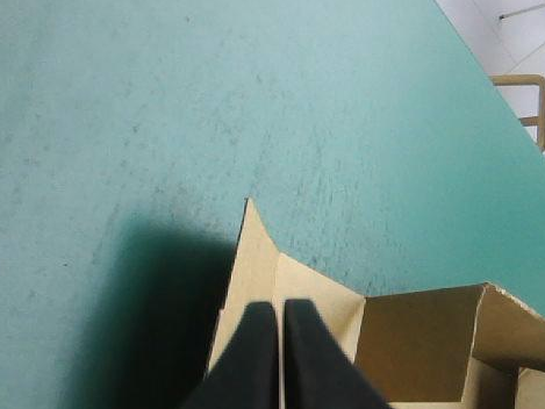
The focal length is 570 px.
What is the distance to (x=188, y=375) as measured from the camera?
0.328 m

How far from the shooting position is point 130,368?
30.2cm

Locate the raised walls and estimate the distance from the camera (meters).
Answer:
[430, 343], 0.368 meters

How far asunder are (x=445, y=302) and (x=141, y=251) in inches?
7.74

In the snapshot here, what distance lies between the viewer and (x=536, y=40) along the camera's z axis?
318.2 cm

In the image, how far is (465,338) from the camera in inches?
13.60

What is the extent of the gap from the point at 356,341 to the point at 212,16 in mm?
250

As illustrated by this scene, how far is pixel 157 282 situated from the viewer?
1.047 ft

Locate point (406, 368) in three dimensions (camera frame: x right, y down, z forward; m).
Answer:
(0.087, 0.107, 0.379)

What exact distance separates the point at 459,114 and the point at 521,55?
2674 mm

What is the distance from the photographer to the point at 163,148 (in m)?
0.332

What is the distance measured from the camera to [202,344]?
338mm

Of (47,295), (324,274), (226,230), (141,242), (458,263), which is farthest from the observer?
(458,263)

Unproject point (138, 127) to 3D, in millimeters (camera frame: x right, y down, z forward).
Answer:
(-75, -43, 321)

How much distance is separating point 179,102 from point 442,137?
344 mm

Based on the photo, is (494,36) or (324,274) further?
(494,36)

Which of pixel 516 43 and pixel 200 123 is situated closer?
pixel 200 123

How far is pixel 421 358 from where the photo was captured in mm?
371
